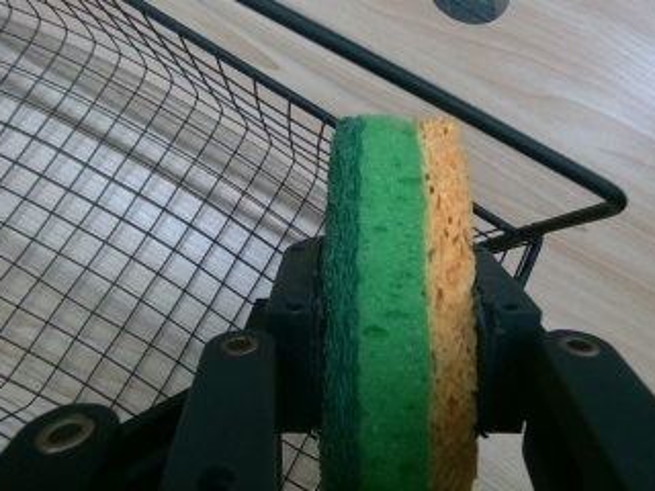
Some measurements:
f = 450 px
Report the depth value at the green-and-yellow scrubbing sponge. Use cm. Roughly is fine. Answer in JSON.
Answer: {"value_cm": 7}
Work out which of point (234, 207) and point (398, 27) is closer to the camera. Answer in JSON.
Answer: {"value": "point (234, 207)"}
